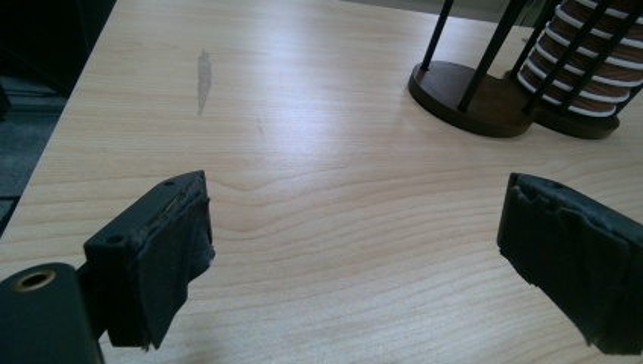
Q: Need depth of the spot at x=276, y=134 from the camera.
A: 8.0 inches
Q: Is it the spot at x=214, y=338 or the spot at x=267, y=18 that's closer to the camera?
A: the spot at x=214, y=338
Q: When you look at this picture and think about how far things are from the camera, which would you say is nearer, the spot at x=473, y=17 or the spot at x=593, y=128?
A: the spot at x=593, y=128
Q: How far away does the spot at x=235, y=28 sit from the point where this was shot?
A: 12.3 inches
